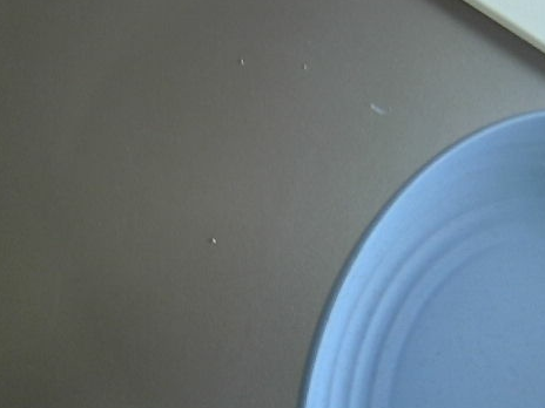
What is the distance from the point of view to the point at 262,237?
28.5 cm

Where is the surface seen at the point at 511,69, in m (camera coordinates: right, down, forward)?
(0.162, -0.091, 0.372)

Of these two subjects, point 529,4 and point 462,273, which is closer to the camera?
point 462,273

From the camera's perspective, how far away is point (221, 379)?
0.271 metres

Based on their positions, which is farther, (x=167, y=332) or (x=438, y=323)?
(x=167, y=332)

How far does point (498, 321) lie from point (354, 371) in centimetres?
6.2

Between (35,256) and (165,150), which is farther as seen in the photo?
(165,150)

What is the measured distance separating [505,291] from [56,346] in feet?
0.606

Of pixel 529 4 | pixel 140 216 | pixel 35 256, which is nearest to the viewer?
pixel 35 256

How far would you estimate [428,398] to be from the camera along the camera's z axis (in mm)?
189

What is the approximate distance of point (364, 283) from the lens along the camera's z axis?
17.5 centimetres

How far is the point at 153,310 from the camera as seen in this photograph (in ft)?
0.845

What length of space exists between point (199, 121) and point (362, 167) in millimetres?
100

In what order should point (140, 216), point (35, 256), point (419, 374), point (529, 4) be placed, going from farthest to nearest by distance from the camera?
point (529, 4), point (140, 216), point (35, 256), point (419, 374)

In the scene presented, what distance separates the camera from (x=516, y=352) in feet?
0.663

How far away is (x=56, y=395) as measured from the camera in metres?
0.237

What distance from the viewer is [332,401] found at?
6.61 inches

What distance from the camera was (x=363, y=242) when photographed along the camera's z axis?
171mm

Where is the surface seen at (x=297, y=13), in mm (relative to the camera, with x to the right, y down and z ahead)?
(14, -106, 300)

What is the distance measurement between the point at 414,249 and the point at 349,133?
139 millimetres

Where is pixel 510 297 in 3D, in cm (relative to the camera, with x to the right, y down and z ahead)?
(8.7, 3.4, 20.3)

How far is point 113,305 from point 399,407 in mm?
133

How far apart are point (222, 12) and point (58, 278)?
155 millimetres
